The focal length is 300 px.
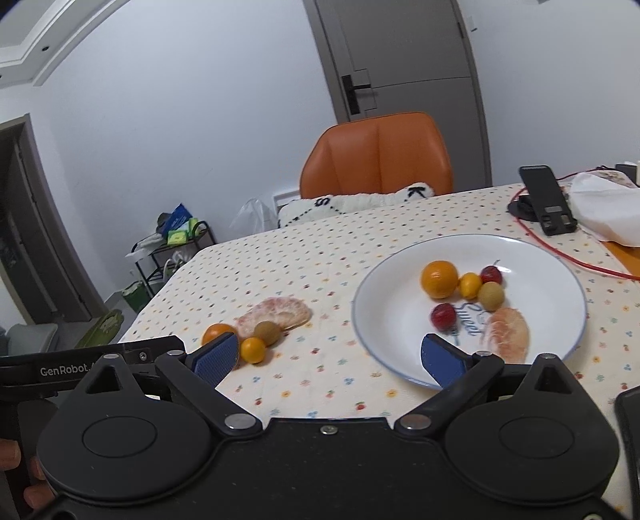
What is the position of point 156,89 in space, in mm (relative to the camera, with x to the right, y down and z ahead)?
(-1130, -1145, 1467)

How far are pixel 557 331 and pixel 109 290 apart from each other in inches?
120.48

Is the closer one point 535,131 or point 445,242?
point 445,242

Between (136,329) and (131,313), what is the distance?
2133 millimetres

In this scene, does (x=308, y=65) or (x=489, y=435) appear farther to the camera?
(x=308, y=65)

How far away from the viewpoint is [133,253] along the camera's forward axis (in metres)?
1.763

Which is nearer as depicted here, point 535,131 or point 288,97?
point 535,131

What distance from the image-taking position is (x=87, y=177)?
1.765 meters

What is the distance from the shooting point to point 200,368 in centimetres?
8.8

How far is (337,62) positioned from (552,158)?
119.8 centimetres

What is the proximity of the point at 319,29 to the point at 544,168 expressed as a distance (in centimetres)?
153.6

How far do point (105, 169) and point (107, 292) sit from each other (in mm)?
1159

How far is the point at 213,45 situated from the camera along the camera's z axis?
1.340m

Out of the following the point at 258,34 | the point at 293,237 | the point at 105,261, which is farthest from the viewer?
the point at 105,261

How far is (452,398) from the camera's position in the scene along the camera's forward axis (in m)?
0.065

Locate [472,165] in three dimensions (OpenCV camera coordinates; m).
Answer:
(0.879, -0.609, 1.612)

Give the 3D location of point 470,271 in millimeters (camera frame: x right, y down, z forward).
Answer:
(149, 7, 291)

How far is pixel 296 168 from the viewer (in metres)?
1.723

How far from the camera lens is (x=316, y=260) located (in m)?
0.434

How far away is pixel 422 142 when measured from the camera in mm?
722

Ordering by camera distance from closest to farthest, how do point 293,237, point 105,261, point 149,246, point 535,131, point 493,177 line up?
point 293,237, point 535,131, point 493,177, point 149,246, point 105,261

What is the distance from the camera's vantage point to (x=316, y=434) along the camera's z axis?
0.177ft

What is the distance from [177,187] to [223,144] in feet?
1.510
